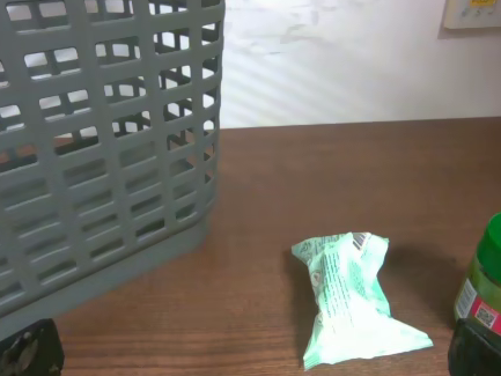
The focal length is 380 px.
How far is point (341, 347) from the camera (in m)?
0.24
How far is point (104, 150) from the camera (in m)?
0.23
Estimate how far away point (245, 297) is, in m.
0.31
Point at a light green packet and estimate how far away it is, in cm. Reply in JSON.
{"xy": [358, 333], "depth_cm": 24.5}
